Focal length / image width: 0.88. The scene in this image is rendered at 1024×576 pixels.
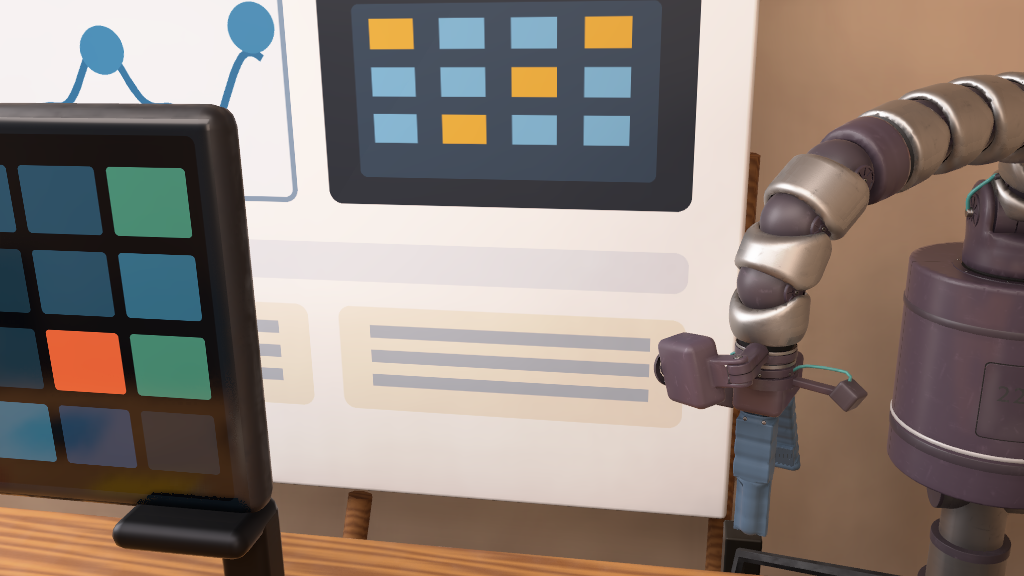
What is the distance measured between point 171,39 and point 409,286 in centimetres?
57.4

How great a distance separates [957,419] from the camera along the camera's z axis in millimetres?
1355

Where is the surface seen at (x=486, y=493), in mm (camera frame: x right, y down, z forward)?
(-47, 379, 1676)

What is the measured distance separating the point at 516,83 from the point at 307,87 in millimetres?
352

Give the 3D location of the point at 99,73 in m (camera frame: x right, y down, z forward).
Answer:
(-0.711, -0.370, 1.566)

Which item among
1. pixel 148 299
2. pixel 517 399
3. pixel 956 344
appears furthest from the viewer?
pixel 517 399

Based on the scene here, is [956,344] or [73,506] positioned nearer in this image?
[956,344]

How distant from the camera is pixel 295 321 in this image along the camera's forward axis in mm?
1641

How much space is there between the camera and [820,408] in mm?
1823

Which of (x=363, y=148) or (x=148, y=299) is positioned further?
(x=363, y=148)

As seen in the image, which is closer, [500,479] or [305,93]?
[305,93]

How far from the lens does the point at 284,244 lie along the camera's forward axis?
160.0 cm

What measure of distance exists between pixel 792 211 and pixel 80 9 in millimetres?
1257

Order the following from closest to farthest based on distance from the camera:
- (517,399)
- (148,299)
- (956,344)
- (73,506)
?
(148,299) → (956,344) → (517,399) → (73,506)

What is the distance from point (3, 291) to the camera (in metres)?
0.85

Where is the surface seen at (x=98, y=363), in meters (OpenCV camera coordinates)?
(-0.391, 0.071, 0.860)

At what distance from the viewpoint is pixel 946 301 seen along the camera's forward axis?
1.33 meters

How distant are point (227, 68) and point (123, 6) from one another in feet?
0.67

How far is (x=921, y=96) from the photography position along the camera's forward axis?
0.98 meters

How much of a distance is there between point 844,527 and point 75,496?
4.987 feet

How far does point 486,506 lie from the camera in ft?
6.63

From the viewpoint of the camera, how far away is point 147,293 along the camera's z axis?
82.9 centimetres

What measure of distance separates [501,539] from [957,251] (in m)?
1.13
